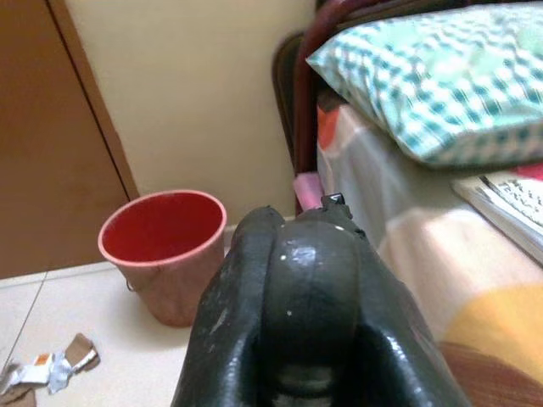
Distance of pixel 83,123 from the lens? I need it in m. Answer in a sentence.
The z-distance from the camera to pixel 83,123 is 0.861m.
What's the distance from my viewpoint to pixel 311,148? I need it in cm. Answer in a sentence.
Pixel 311,148 lies at roughly 83.9cm from the camera.
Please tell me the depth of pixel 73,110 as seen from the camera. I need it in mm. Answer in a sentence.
Looking through the camera, pixel 73,110 is about 842mm away.
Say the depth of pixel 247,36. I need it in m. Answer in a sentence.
Along the camera's viewing axis, pixel 247,36 is 0.803m out.
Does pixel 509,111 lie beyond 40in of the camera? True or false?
False
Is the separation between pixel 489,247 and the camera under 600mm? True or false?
True
